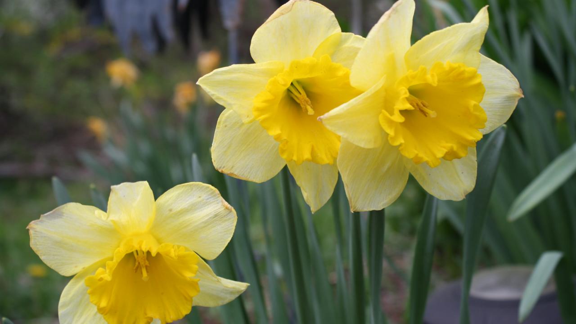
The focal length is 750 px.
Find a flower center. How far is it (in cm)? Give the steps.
Pixel: (304, 108)
Opposite edges: (289, 161), (321, 56)
Size in pixels = sqrt((321 - 289)**2 + (161 - 56)**2) = 110 px
Physical size ~ 4.3 cm
Distance from the camera = focal length * physical size / size in pixels = 750 * 4.3 / 110 = 29.3 cm
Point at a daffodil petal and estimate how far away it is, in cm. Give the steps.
Pixel: (72, 238)
Opposite edges: (30, 241), (119, 233)
Size in pixels = sqrt((119 - 30)**2 + (241 - 233)**2) = 89 px
Physical size ~ 3.6 cm
Distance from the camera = focal length * physical size / size in pixels = 750 * 3.6 / 89 = 30.3 cm
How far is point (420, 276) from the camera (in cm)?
35.7
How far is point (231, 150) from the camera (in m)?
0.302
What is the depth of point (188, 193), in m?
0.304
